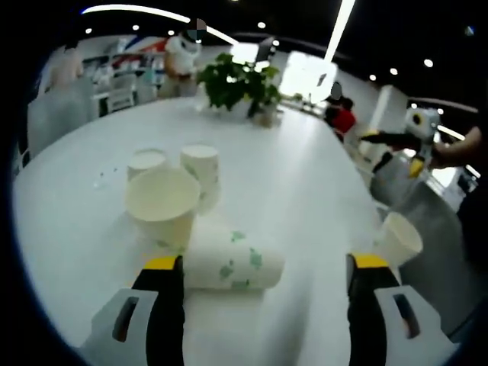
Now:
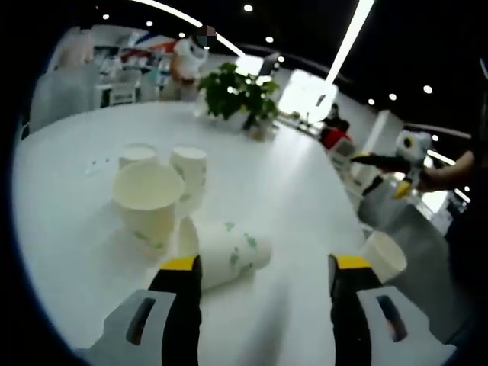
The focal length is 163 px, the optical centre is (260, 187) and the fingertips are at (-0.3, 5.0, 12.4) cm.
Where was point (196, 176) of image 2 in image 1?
[208, 174]
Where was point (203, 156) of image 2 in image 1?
[214, 154]
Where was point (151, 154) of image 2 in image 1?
[161, 159]
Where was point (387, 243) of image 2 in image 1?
[403, 224]
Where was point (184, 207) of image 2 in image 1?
[200, 206]
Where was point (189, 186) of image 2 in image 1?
[203, 186]
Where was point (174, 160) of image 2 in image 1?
[185, 161]
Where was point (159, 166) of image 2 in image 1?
[171, 170]
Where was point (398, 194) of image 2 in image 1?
[412, 174]
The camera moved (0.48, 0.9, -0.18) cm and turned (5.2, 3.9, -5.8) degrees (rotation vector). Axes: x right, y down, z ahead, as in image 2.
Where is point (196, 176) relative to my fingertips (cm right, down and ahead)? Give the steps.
Same point in image 1: (208, 174)
Lens distortion: small
Without the rotation = (208, 174) rotated by (-5.2, -3.9, 5.8) degrees = (197, 183)
Shift in y = 183 - 176 = 7 px, too small to triangulate
Depth by eye ≈ 20.2 cm
Right of the camera ≈ -8.4 cm
Down from the camera ≈ -1.4 cm
Offset = (right, down, depth) - fingertips = (-8.4, -1.4, 20.2) - (-0.3, 5.0, 12.4) = (-8.1, -6.4, 7.8) cm
Between the fingers? no
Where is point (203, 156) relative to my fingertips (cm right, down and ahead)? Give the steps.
Same point in image 1: (214, 154)
Lens distortion: small
Without the rotation = (214, 154) rotated by (-5.2, -3.9, 5.8) degrees = (205, 164)
Shift in y = 164 - 156 = 8 px, too small to triangulate
Depth by eye ≈ 20.2 cm
Right of the camera ≈ -7.5 cm
Down from the camera ≈ -4.1 cm
Offset = (right, down, depth) - fingertips = (-7.5, -4.1, 20.2) - (-0.3, 5.0, 12.4) = (-7.2, -9.1, 7.8) cm
Between the fingers? no
